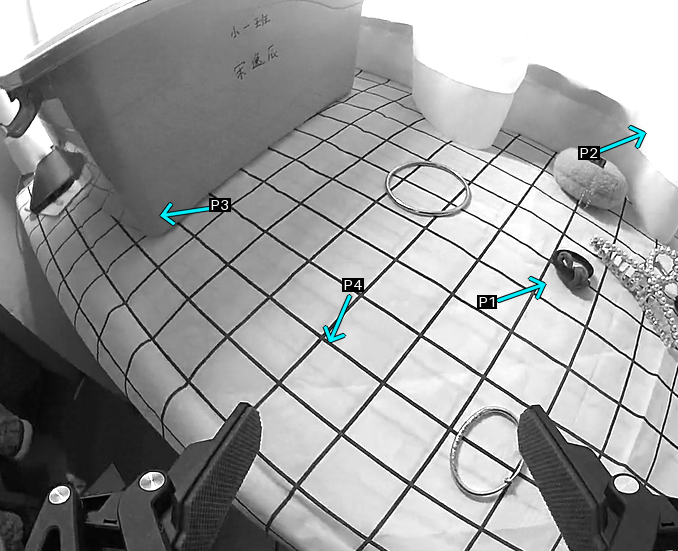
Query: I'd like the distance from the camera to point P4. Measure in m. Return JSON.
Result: {"answer_m": 0.221}
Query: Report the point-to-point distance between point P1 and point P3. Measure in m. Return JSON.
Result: {"answer_m": 0.299}
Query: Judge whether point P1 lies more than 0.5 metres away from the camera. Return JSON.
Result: {"answer": false}
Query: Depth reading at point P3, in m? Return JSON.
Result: {"answer_m": 0.269}
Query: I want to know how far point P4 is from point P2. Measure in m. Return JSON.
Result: {"answer_m": 0.339}
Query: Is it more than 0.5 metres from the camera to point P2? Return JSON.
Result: {"answer": false}
